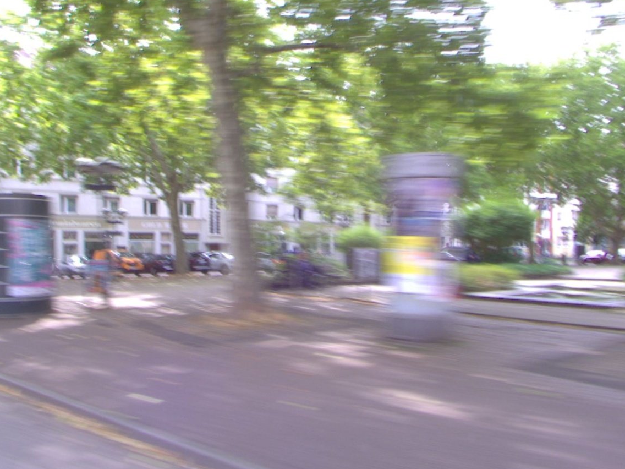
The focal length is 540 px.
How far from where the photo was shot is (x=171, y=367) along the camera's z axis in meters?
6.79

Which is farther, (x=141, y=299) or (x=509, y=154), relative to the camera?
(x=141, y=299)

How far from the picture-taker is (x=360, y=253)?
21123 mm

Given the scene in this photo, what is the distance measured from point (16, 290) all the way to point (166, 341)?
525 centimetres

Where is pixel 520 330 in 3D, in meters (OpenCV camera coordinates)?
(3.73, 1.67, 9.99)

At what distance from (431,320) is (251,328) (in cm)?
329

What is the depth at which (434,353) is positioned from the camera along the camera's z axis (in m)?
7.86

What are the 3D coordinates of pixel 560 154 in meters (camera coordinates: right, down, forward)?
(20.91, -6.45, 48.11)

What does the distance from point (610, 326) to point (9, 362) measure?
9928 millimetres

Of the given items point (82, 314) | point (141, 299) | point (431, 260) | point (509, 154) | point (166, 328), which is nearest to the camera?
point (431, 260)

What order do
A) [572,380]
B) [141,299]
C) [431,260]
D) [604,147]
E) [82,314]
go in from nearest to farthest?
[572,380] → [431,260] → [82,314] → [141,299] → [604,147]

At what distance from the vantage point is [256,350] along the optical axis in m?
7.78

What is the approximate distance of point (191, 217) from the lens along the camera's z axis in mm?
54212

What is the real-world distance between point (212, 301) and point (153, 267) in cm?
2180

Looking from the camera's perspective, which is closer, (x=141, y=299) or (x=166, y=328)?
(x=166, y=328)

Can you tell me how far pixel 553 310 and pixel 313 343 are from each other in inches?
249

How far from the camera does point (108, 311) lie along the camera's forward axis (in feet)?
43.0

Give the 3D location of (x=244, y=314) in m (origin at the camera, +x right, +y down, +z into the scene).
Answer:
(-1.32, 1.48, 10.29)

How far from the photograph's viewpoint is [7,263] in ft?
38.3

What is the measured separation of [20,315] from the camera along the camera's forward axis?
38.6 ft

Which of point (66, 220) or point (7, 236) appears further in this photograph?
point (66, 220)

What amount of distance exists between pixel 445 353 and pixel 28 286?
9.38 m

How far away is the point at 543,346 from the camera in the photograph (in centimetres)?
833
